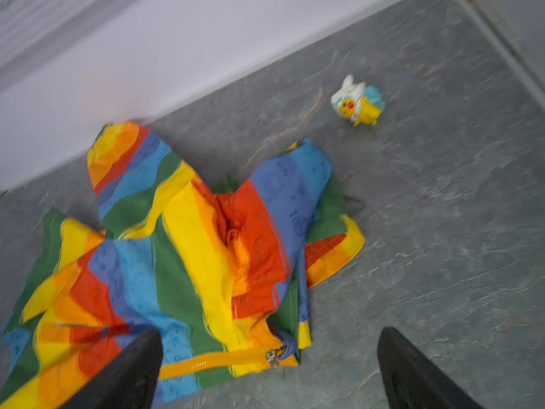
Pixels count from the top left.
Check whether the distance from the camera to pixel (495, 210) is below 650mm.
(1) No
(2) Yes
2

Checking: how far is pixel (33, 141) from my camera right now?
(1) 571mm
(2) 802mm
1

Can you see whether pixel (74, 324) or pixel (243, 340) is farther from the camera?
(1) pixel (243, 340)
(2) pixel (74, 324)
2

